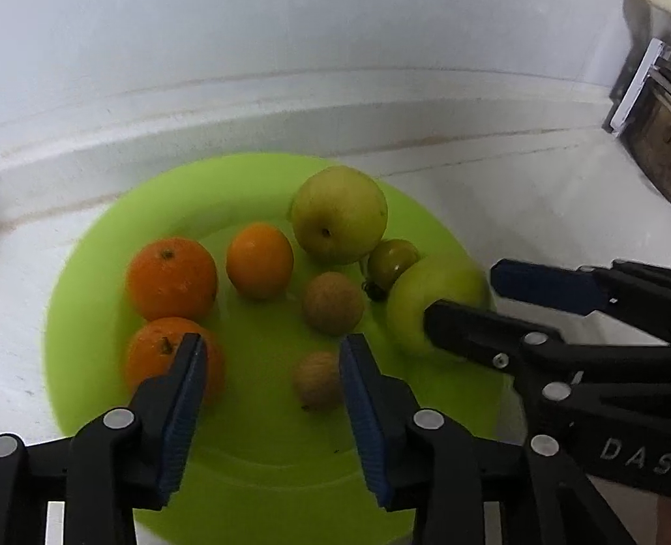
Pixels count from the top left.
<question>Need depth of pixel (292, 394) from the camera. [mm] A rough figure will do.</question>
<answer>Pixel (292, 394) lies at roughly 173 mm from the camera.</answer>
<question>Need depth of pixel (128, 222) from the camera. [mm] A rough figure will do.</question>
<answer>Pixel (128, 222) lies at roughly 190 mm from the camera.</answer>
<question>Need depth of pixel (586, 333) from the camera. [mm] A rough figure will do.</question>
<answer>Pixel (586, 333) lies at roughly 236 mm from the camera.</answer>
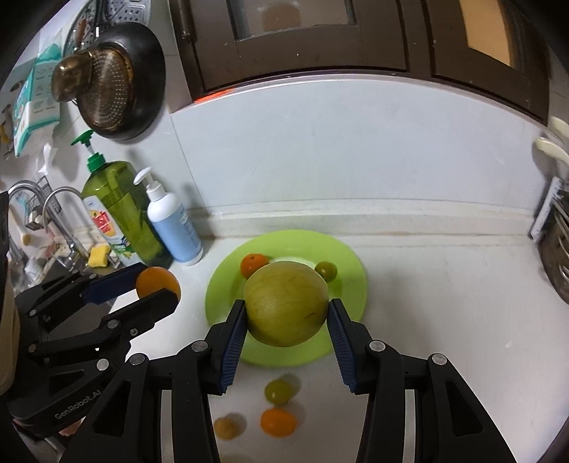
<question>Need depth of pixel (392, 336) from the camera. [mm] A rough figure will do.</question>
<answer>Pixel (392, 336) lies at roughly 229 mm from the camera.</answer>
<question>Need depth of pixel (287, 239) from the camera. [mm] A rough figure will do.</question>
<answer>Pixel (287, 239) lies at roughly 356 mm from the camera.</answer>
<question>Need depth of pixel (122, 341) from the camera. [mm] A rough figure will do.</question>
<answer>Pixel (122, 341) lies at roughly 81 mm from the camera.</answer>
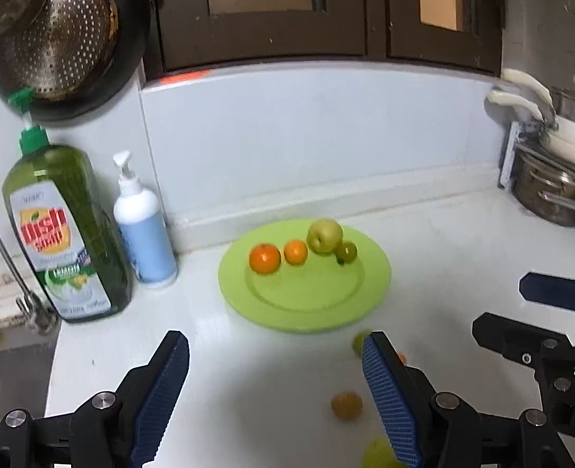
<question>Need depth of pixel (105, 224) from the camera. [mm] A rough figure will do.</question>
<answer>Pixel (105, 224) lies at roughly 349 mm from the camera.</answer>
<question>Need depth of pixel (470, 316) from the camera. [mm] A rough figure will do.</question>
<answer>Pixel (470, 316) lies at roughly 349 mm from the camera.</answer>
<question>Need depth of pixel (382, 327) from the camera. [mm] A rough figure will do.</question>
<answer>Pixel (382, 327) lies at roughly 349 mm from the camera.</answer>
